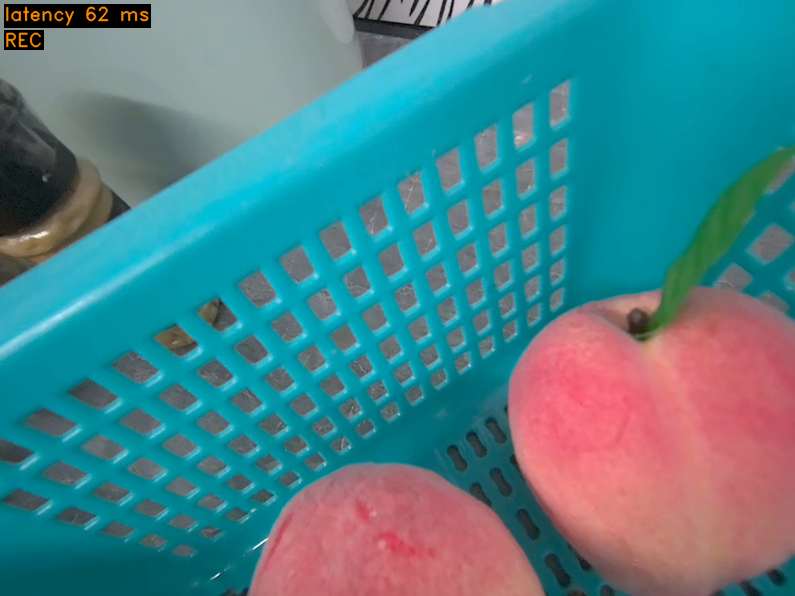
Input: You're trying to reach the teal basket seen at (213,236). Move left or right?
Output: Left.
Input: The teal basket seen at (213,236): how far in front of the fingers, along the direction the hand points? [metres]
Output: 0.018 m.
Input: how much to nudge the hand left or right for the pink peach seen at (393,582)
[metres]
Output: 0.002 m left.
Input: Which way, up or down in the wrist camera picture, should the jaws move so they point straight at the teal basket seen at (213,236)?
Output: Up.
